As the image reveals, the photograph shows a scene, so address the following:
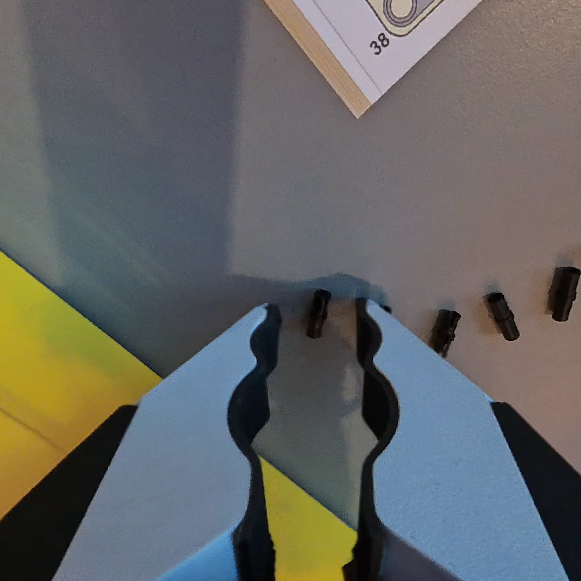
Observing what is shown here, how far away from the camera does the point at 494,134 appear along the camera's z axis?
0.13 metres

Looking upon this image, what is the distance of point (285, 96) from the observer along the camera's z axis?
12.9 centimetres

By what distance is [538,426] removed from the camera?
0.552 ft

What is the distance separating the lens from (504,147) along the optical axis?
0.13 m

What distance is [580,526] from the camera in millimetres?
64

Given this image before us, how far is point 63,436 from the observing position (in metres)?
0.13
